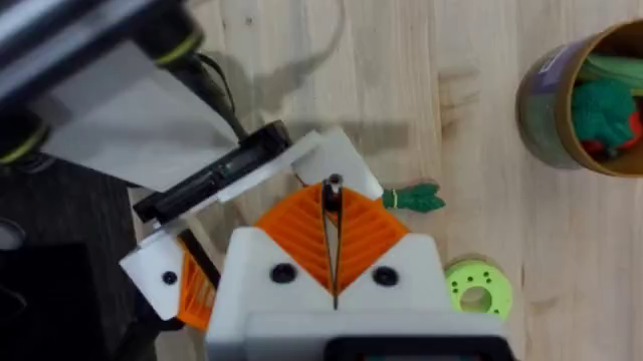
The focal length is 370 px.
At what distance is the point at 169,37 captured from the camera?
0.11 meters

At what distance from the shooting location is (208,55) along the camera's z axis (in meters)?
0.40

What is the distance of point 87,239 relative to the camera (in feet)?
4.38

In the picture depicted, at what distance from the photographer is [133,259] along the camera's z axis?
9.64 inches

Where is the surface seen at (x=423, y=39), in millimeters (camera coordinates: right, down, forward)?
(106, -148, 400)

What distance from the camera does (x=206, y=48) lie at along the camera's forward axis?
0.39 metres

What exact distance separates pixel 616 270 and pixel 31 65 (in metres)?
0.57

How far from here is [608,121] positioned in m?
0.32

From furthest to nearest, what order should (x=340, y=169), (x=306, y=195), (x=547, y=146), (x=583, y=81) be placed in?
(x=547, y=146) > (x=583, y=81) > (x=340, y=169) > (x=306, y=195)

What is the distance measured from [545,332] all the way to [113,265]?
1.39 m

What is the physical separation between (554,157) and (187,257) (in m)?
0.41

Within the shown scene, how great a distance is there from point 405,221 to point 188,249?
0.842ft

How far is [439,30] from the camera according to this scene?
0.40 m

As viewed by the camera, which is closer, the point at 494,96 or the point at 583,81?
the point at 583,81

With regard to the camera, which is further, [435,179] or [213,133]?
[435,179]

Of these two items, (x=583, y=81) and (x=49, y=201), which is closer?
(x=583, y=81)

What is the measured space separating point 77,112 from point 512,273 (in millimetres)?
463

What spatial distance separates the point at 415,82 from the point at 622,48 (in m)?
0.19

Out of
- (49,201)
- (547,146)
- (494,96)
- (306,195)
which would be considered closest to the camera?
(306,195)

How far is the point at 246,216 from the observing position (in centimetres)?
42.0

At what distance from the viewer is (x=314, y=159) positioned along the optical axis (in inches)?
9.15

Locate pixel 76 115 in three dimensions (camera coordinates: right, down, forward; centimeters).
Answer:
(-9.4, -2.3, 13.9)

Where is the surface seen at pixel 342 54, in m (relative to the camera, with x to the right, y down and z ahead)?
(0.017, -0.132, 0.400)
